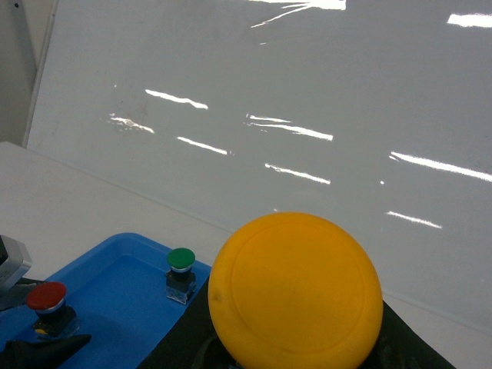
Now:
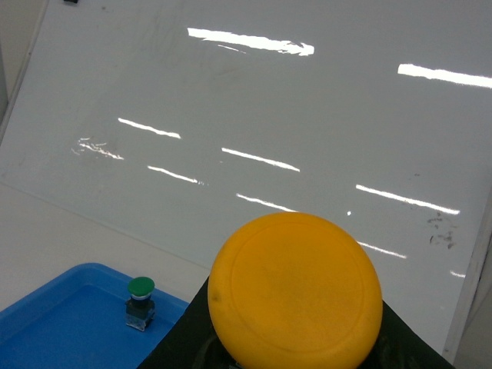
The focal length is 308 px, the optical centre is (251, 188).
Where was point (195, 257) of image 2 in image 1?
[234, 228]
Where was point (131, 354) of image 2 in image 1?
hidden
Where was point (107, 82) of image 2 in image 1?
[134, 41]
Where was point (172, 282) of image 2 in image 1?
[212, 253]
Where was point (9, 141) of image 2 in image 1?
[41, 110]
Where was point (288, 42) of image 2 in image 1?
out of view
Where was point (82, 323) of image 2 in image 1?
[122, 294]
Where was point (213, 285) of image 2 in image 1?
on the gripper
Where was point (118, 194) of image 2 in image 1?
[151, 162]
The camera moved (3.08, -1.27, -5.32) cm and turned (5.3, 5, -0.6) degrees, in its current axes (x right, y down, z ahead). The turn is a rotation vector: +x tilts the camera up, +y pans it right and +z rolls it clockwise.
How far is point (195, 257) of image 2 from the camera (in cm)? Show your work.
In image 1: (234, 228)
Lens distortion: small
Corrected for the turn = (234, 228) rotated by (-5.3, -5, 0.6) degrees = (206, 258)
Shift in x = 206 − 195 = 11 px
Pixels from centre = 206 − 251 = -45 px
Depth = (focal length × move right − pixels from centre × move ahead) / shift = (308 × 3.08 − (-45) × (-5.32)) / 11 = (948.64 − 239.4) / 11 = 709.24 / 11 = 64.5 cm
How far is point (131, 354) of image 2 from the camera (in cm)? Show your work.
In image 1: hidden, so can't triangulate
Depth ≈ 42.5 cm
